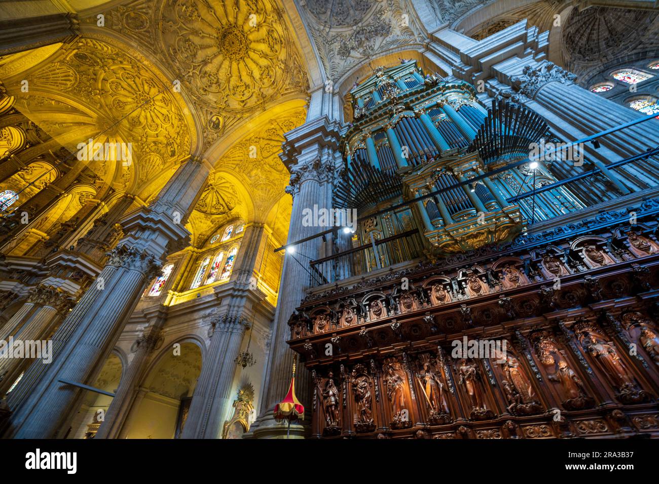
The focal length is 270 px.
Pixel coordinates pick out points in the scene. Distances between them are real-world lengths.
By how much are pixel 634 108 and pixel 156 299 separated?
20.2 meters

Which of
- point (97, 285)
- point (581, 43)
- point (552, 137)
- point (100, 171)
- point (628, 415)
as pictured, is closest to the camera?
point (628, 415)

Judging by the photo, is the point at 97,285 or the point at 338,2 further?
the point at 338,2

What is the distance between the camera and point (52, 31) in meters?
7.74

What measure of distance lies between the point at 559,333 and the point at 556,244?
100 centimetres

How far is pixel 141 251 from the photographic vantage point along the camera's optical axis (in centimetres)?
800

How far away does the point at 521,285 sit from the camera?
115 inches

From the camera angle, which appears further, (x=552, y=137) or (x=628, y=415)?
(x=552, y=137)

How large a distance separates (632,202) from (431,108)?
5.28 metres

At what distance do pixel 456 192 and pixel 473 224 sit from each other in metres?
0.90

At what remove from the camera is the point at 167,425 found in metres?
11.4

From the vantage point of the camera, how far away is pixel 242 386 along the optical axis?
10062mm

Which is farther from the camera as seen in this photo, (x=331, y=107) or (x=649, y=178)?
(x=331, y=107)

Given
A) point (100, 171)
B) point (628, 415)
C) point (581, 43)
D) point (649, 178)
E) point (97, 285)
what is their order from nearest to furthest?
point (628, 415) → point (649, 178) → point (97, 285) → point (581, 43) → point (100, 171)

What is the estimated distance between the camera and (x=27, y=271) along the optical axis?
471 inches

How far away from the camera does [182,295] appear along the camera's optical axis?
1385cm

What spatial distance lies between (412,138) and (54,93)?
14551mm

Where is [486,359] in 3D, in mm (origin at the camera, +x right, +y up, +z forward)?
(1700, -1277, 2955)

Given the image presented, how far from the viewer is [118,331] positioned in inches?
278

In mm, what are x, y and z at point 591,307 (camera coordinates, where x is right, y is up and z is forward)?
(2642, -656, 2746)

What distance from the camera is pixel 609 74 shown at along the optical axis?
995 cm

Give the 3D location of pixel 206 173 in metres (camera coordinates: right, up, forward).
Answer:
(-5.20, 2.89, 11.54)

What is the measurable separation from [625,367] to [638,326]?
1.45 ft
